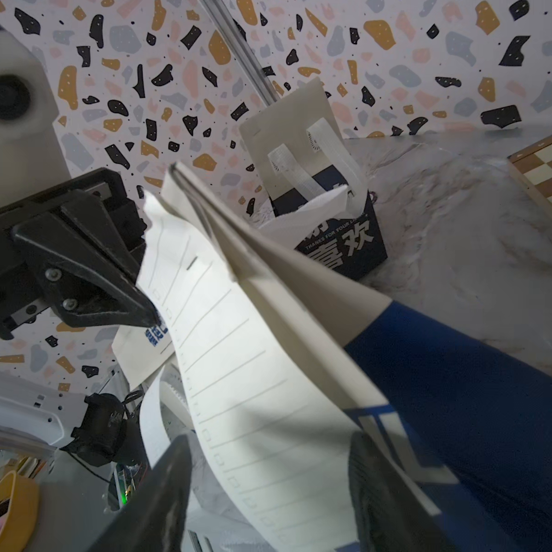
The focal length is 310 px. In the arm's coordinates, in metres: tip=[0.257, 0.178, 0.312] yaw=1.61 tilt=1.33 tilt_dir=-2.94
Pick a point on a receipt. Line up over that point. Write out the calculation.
Receipt: at (243, 382)
Going straight down, the gripper lands at: (280, 454)
Error right in the picture: about -0.005 m
Error up in the picture: about 0.018 m
Picture right, in the arm's axes = (cos(yaw), sin(yaw)) = (cos(1.61), sin(1.61)) = (-0.039, 0.999)
Picture up, in the arm's axes = (-sin(yaw), cos(yaw)) = (-0.999, -0.039)
Move = error right * picture right + error up * picture up = -0.005 * (-0.039, 0.999) + 0.018 * (-0.999, -0.039) = (-0.018, -0.006) m
Goal = tip + move = (0.257, 0.178) + (-0.018, -0.006) = (0.239, 0.172) m
Distance to move = sqrt((-0.018)^2 + (-0.006)^2) = 0.019 m
Lined up before moving (within 0.02 m)? 0.019 < 0.02, so yes
